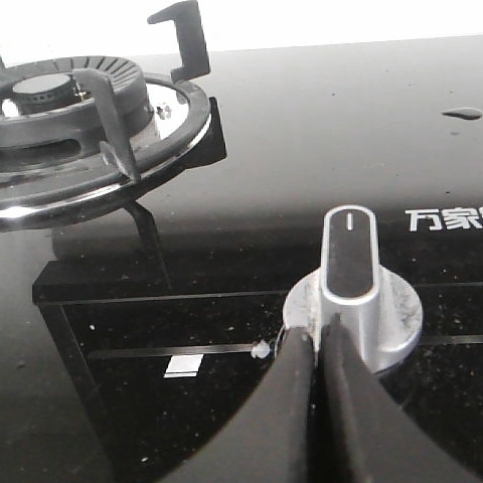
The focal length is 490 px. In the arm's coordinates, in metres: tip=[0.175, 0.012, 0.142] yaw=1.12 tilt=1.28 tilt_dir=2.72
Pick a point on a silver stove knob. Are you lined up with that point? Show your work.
Silver stove knob: pixel (351, 277)
Going straight down, the gripper lands at: (321, 441)
Error right in the picture: about 0.010 m
Error up in the picture: about 0.020 m
Picture right, in the arm's axes = (cos(yaw), sin(yaw)) = (cos(1.12), sin(1.12)) = (0.436, 0.900)
Picture up, in the arm's axes = (-sin(yaw), cos(yaw)) = (-0.900, 0.436)
Move = error right * picture right + error up * picture up = 0.010 * (0.436, 0.900) + 0.020 * (-0.900, 0.436) = (-0.014, 0.018) m
Goal = tip + move = (0.175, 0.012) + (-0.014, 0.018) = (0.161, 0.030) m
Length of the move = sqrt((-0.014)^2 + 0.018^2) = 0.023 m
Lined up (within 0.02 m)? 0.023 >= 0.02, so no
